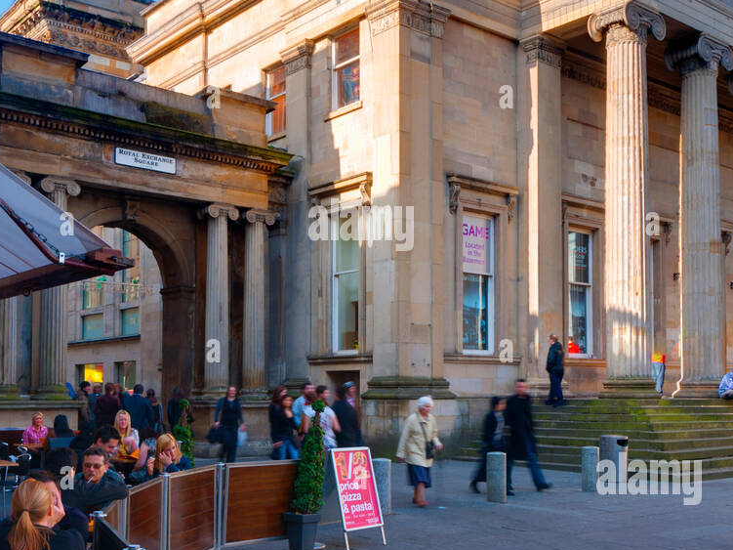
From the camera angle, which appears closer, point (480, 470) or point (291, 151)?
point (480, 470)

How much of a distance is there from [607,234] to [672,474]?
21.5 feet

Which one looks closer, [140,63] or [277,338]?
[277,338]

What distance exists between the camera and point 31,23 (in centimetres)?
3626

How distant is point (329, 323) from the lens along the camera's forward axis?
24.6m

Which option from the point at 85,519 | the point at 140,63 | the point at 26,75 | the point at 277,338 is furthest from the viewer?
the point at 140,63

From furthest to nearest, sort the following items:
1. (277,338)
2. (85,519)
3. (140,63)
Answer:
1. (140,63)
2. (277,338)
3. (85,519)

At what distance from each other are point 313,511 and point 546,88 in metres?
16.8

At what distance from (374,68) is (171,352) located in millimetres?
9110

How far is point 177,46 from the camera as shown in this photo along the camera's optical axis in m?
32.7

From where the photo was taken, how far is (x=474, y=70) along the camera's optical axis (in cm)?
2432

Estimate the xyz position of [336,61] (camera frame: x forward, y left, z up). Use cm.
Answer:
(2495, 80, 566)

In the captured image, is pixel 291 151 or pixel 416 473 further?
pixel 291 151

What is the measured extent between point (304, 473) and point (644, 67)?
15737mm

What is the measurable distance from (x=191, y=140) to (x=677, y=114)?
16.5 metres

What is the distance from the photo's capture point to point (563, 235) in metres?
25.1

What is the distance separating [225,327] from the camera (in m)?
23.4

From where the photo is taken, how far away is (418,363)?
22.0 m

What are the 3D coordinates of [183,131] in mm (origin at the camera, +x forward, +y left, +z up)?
(22381, 4340, 3410)

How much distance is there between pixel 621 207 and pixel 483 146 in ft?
13.0

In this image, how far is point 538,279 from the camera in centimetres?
2417

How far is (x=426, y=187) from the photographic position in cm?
2258

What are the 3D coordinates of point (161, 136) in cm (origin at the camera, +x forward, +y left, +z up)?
(2196, 478, 323)
